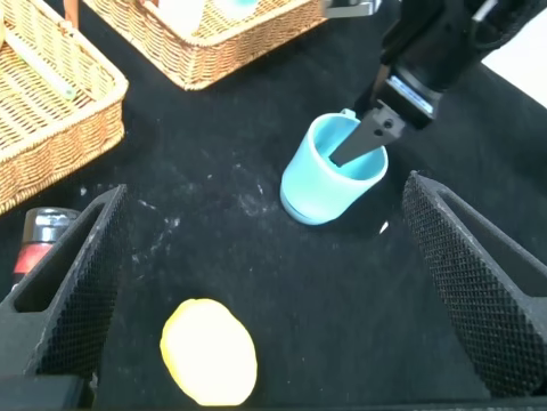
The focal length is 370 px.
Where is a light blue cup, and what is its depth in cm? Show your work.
Location: (321, 187)
Opposite edges: (302, 141), (354, 200)
Span in the image = sqrt((354 - 302)**2 + (200 - 141)**2) = 79 px
Physical span ~ 7.3 cm
Depth = focal length * physical span / span in the image = 370 * 7.3 / 79 = 34.2 cm
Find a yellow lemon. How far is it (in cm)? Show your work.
Location: (207, 348)
Opposite edges: (179, 386), (241, 324)
Span in the image = sqrt((241 - 179)**2 + (386 - 324)**2) = 88 px
Physical span ~ 5.8 cm
Depth = focal length * physical span / span in the image = 370 * 5.8 / 88 = 24.4 cm
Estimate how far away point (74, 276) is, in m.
0.083
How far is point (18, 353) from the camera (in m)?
0.067
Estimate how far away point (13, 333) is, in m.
0.070
